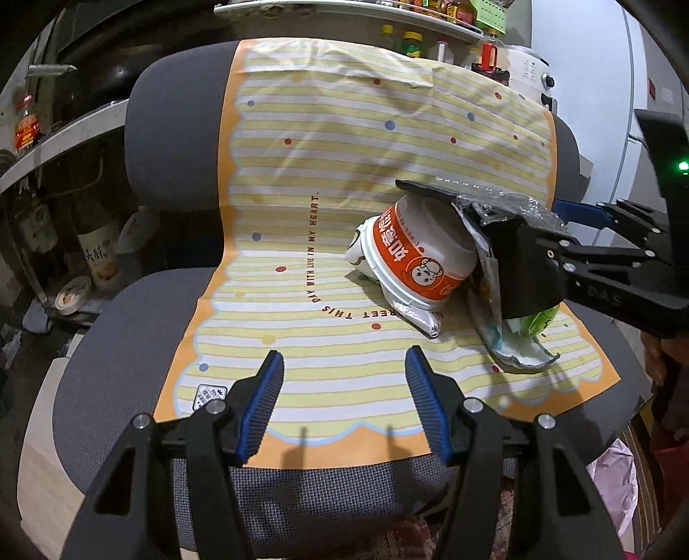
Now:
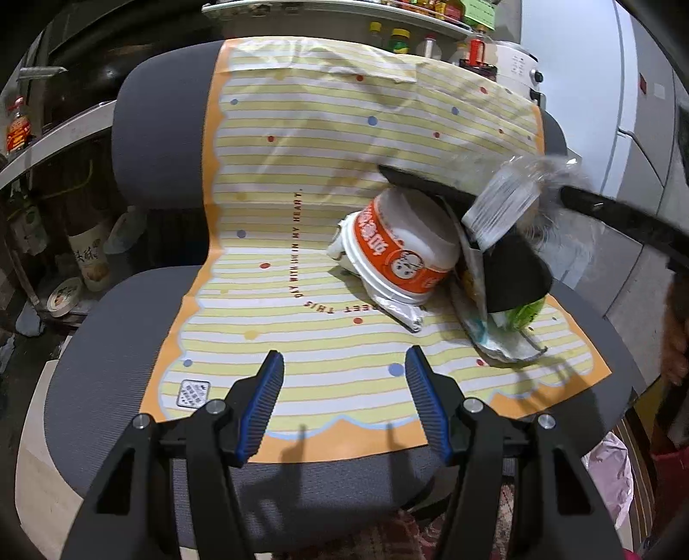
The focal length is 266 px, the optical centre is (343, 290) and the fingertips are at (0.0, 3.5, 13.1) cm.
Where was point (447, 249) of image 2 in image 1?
[465, 256]
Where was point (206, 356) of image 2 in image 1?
[223, 360]
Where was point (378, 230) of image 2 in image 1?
[398, 236]
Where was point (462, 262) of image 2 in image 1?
[479, 269]
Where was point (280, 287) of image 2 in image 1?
[296, 291]
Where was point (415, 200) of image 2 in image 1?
[435, 207]
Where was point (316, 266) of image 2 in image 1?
[333, 270]
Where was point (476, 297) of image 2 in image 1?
[492, 304]
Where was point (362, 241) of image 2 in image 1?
[381, 247]
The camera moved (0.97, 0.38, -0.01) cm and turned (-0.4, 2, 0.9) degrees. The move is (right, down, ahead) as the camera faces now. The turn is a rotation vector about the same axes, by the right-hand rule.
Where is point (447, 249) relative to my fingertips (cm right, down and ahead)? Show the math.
In image 1: (465, 256)
Lens distortion: small
With the camera's turn undone = (465, 256) rotated by (0.4, -2, -0.9) degrees = (453, 253)
Disparity in x = 453 − 447 = 6 px, too small to triangulate
Depth by eye ≈ 25.9 cm
Right of the camera ≈ 10.7 cm
Down from the camera ≈ -4.3 cm
From the fingertips = (right, down, depth) − fingertips = (10.7, -4.3, 25.9) − (0.0, 3.5, 13.1) = (10.7, -7.8, 12.8) cm
If I closed now, would that point be between the fingertips? no
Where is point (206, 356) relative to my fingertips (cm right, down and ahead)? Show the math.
In image 1: (223, 360)
Lens distortion: too large to triangulate
Depth by eye ≈ 23.0 cm
Right of the camera ≈ -13.5 cm
Down from the camera ≈ 6.4 cm
From the fingertips = (right, down, depth) − fingertips = (-13.5, 6.4, 23.0) − (0.0, 3.5, 13.1) = (-13.5, 2.9, 9.9) cm
If I closed now, would that point be between the fingertips? no
